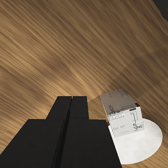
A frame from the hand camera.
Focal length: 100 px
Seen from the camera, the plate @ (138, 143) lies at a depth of 36 cm.
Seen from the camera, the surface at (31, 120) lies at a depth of 6 cm.
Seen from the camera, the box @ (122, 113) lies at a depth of 20 cm.
